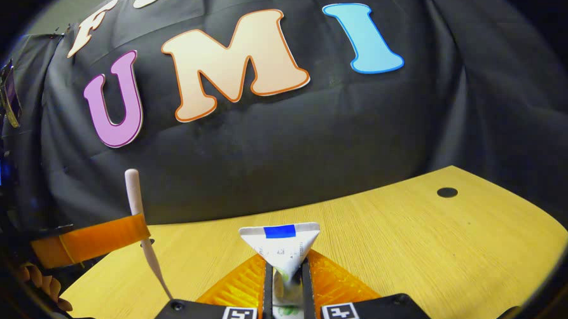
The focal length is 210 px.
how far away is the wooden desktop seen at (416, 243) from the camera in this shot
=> about 27.2 centimeters
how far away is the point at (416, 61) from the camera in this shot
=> about 44.5 centimeters
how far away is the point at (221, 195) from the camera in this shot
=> about 53.6 centimeters
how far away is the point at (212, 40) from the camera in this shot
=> about 42.8 centimeters
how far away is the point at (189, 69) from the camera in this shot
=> about 44.2 centimeters
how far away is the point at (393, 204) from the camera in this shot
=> about 42.5 centimeters
